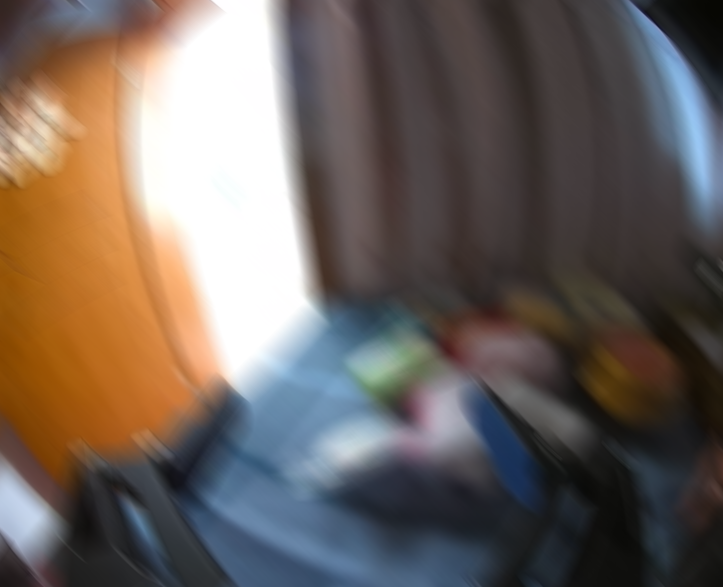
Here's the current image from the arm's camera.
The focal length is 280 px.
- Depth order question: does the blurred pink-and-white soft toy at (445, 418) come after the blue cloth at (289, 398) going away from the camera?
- No
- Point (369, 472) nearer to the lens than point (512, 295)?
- Yes
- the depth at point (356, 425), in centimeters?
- I'd estimate 20.0 centimeters.
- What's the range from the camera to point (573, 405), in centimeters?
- I'd estimate 17.1 centimeters.
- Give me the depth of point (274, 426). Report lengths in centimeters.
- About 20.2 centimeters from the camera.
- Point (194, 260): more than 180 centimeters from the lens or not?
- No
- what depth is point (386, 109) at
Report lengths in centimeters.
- I'd say 26.2 centimeters.
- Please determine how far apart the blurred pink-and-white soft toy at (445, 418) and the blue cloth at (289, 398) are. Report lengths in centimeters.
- The distance is about 14.2 centimeters.
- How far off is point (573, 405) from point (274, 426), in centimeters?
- They're about 25.4 centimeters apart.
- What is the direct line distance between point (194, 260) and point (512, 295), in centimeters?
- About 116.5 centimeters.
